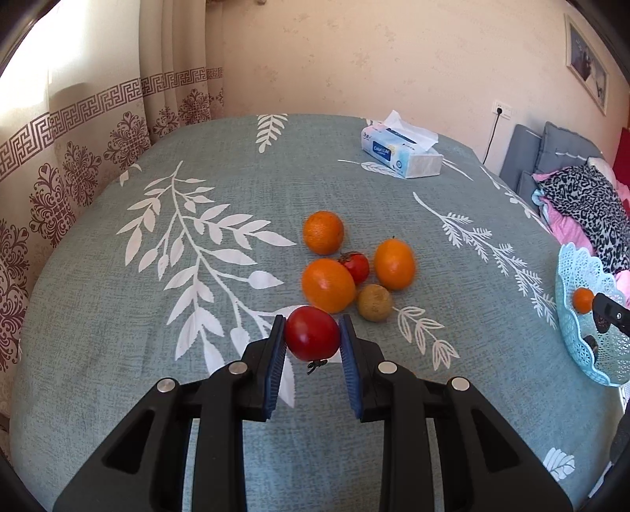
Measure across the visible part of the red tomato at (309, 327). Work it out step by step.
True span ≈ 2.8 cm
Endpoints: (303, 305), (320, 361)
Apparent span = sqrt((320 - 303)^2 + (361 - 305)^2) = 59 px
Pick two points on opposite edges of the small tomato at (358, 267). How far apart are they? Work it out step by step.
True span ≈ 2.6 cm
Endpoints: (346, 252), (366, 278)
Apparent span = sqrt((366 - 346)^2 + (278 - 252)^2) = 33 px
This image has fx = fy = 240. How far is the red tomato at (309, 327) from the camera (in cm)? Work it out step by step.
Distance from the camera = focal length * true span / apparent span = 240 * 2.8 / 59 = 11.4 cm
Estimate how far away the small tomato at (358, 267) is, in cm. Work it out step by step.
Distance from the camera = focal length * true span / apparent span = 240 * 2.6 / 33 = 18.9 cm
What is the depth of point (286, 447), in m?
0.111
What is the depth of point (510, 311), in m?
0.183
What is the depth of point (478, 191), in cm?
34.8
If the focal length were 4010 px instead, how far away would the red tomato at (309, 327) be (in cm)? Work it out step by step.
Distance from the camera = focal length * true span / apparent span = 4010 * 2.8 / 59 = 190.3 cm
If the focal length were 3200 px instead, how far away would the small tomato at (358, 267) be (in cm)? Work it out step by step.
Distance from the camera = focal length * true span / apparent span = 3200 * 2.6 / 33 = 252.1 cm
